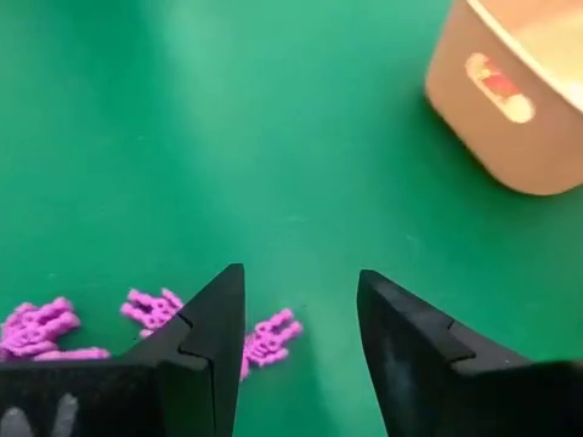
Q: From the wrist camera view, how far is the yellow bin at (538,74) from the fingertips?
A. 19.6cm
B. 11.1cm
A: B. 11.1cm
